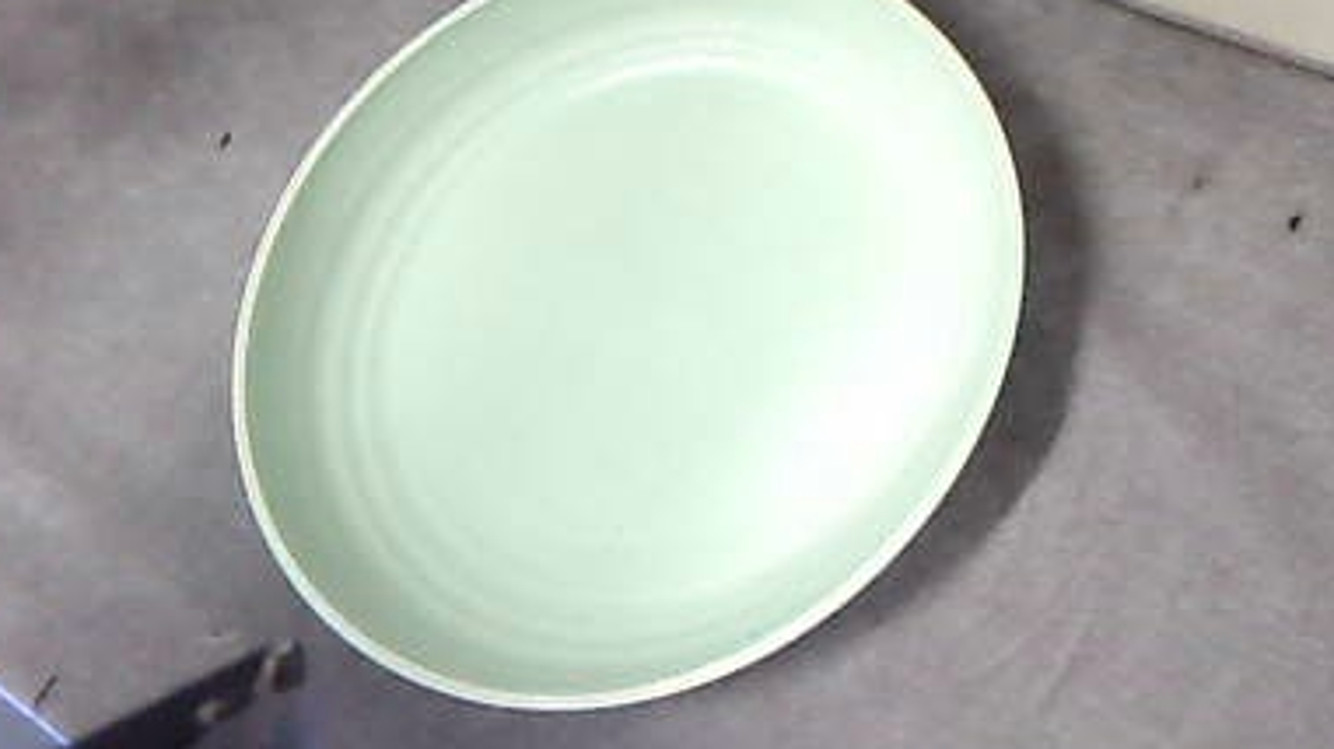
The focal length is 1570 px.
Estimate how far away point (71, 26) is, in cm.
48.8
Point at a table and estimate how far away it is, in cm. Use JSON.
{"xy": [1300, 488], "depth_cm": 34.2}
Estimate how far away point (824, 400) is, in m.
0.37
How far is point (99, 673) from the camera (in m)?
0.40
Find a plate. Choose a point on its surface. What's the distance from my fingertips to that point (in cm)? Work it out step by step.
Where the fingertips would meet: pixel (873, 684), depth ≈ 13.4 cm
Plate: pixel (628, 316), depth ≈ 39.0 cm
Forward = object depth − fingertip depth = 39.0 − 13.4 = 25.6 cm
Right of the fingertips ≈ -6.1 cm
Down from the fingertips ≈ -4.2 cm
Total distance = √(forward² + right² + down²) = √(25.6² + (-6.1)² + (-4.2)²) = 26.6 cm
